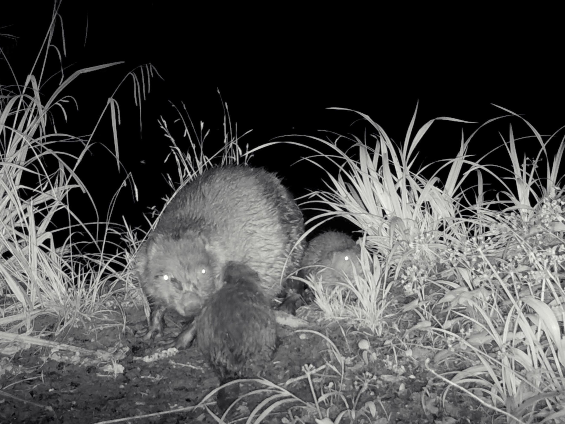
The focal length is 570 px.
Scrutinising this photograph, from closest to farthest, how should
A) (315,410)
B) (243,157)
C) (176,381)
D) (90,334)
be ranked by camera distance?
(315,410)
(176,381)
(90,334)
(243,157)

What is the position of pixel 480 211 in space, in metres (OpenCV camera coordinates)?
(1.19, 0.00, 3.51)

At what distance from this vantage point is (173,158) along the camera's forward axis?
5.54m

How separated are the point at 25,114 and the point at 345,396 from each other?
2.82 m

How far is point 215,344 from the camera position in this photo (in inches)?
110

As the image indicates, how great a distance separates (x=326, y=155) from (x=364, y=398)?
1.90m

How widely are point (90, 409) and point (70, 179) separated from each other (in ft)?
6.38

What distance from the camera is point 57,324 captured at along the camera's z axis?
3411 millimetres

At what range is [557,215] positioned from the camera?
2.74m

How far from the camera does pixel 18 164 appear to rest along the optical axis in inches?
149

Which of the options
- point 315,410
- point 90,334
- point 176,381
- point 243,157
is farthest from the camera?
point 243,157

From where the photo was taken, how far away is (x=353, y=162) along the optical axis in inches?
161

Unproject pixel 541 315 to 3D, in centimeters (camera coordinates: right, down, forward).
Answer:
(102, 41, 232)

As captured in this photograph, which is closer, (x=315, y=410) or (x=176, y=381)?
(x=315, y=410)

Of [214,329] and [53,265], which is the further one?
[53,265]

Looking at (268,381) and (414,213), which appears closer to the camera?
(268,381)

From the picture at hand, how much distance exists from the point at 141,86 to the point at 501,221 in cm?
311

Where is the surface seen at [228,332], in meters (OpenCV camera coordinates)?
(-0.26, 0.59, 2.79)

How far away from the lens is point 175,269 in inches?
136

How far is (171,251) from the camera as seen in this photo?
350 cm

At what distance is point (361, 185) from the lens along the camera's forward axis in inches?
165

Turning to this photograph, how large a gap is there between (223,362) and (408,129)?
2.18 metres

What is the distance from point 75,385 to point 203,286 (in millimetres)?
965
